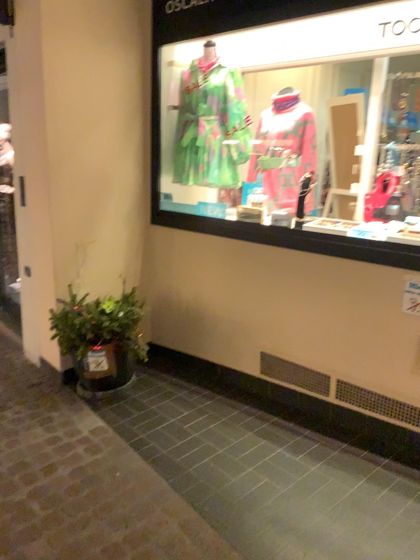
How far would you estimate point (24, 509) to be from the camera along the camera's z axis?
6.38 feet

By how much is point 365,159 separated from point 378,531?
2.12m

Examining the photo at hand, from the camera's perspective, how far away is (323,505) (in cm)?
189

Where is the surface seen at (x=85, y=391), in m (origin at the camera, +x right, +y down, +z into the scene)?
(-0.77, 0.74, 2.92)

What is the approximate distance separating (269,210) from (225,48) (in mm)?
1182

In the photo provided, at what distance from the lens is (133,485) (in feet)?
6.80

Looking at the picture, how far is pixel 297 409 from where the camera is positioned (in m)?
2.56

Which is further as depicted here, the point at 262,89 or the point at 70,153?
the point at 262,89

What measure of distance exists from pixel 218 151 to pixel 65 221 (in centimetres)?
106

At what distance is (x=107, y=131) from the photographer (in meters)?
2.99

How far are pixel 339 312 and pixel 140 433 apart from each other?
1220 mm

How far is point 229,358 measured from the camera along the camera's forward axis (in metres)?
2.92

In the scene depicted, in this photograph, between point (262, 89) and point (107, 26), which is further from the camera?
point (262, 89)

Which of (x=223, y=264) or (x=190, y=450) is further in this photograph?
(x=223, y=264)

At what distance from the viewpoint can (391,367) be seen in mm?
2172

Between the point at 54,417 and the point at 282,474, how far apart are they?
136cm

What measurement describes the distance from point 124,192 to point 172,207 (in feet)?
1.13

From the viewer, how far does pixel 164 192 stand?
3.31m

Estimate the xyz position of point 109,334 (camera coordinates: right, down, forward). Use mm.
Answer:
(-601, 367, 2812)

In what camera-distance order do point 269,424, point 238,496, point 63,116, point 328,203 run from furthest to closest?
point 328,203, point 63,116, point 269,424, point 238,496

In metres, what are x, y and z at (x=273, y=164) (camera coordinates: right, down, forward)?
(0.42, -0.72, 3.07)

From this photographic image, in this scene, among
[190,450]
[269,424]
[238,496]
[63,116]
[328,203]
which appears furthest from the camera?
[328,203]

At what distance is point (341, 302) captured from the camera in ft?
7.60
